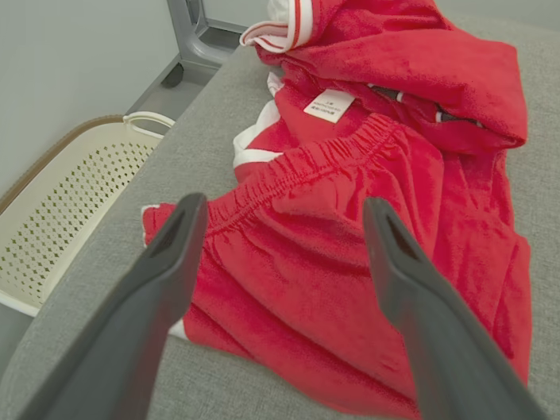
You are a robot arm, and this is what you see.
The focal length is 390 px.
point (127,4) z-depth = 62.1 cm
point (267,392) z-depth = 18.9 cm
point (92,171) z-depth = 60.0 cm
